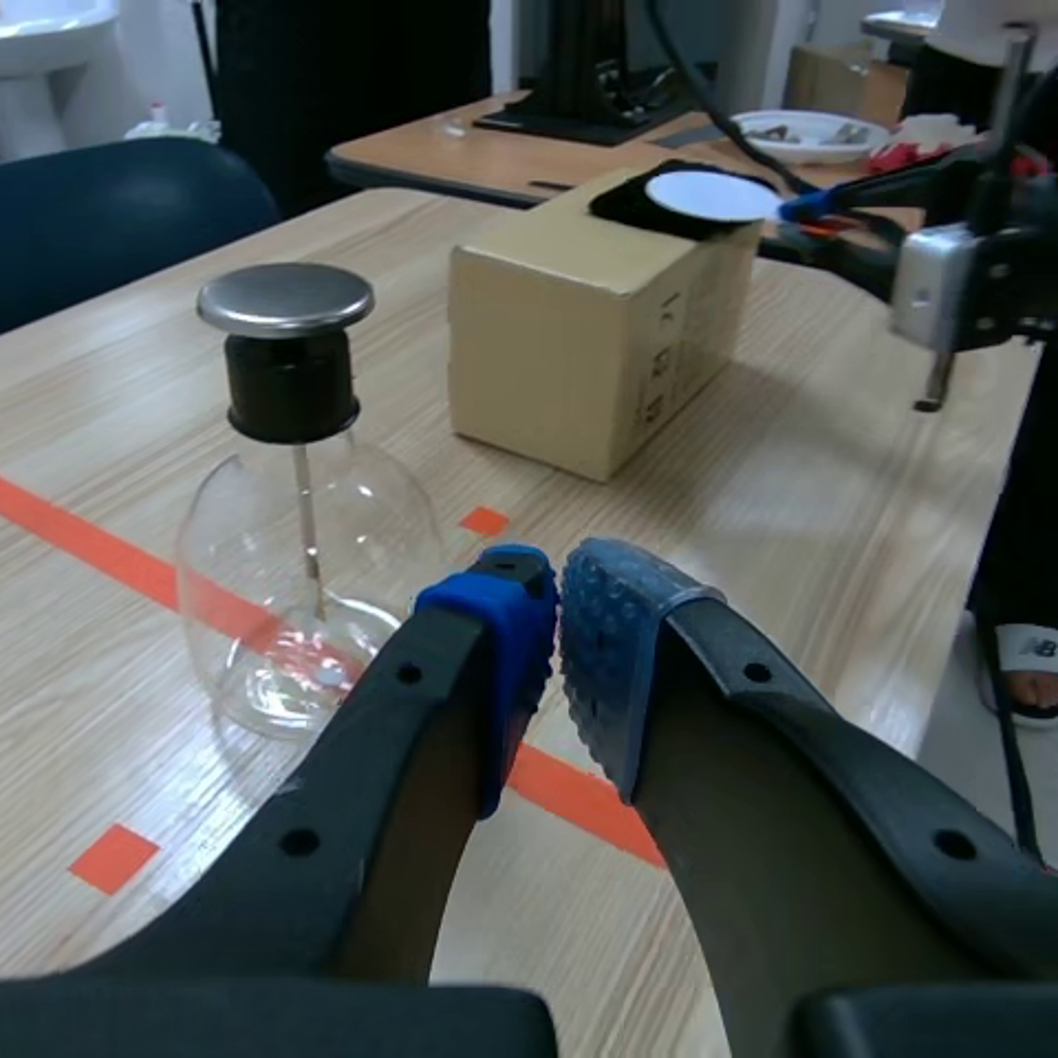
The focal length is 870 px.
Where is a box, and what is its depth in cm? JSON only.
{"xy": [598, 331], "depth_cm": 39.9}
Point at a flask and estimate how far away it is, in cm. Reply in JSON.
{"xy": [309, 598], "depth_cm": 27.9}
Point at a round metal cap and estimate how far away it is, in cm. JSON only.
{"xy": [287, 298], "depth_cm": 24.2}
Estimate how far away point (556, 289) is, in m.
0.40
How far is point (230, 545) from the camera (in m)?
0.27
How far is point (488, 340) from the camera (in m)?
0.44
